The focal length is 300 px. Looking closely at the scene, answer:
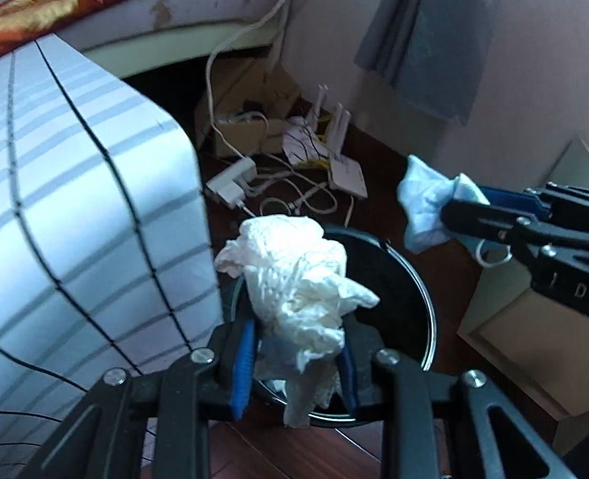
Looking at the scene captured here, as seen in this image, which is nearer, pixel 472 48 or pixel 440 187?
pixel 440 187

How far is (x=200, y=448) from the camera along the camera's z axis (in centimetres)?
4.7

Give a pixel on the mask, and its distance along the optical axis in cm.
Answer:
[427,206], 14.7 cm

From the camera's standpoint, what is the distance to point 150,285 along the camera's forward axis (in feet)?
0.494

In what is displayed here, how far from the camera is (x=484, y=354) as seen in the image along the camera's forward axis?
0.540 meters

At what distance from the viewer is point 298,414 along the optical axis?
0.376 ft

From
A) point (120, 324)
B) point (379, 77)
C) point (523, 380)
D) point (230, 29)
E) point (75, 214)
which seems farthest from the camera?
point (379, 77)

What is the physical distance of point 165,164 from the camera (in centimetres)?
11.9

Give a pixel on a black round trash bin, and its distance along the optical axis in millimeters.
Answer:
[417, 283], 338 millimeters

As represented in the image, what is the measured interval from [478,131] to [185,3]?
2.695 ft

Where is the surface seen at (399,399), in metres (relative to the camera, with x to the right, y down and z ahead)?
(0.025, 0.038, 0.059)

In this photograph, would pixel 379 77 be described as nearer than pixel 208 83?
No

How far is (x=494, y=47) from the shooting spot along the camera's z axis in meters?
0.477

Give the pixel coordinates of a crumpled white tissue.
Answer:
(298, 279)

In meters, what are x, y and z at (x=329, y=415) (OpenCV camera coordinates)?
(0.031, 0.160, 0.231)

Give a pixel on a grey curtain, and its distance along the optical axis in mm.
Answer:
[436,5], 396 mm

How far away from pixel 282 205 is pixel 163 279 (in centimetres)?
56.9

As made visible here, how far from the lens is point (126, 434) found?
50 mm

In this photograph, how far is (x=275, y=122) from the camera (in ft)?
2.535

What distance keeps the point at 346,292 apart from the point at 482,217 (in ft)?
0.278

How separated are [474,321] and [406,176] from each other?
54.4 cm
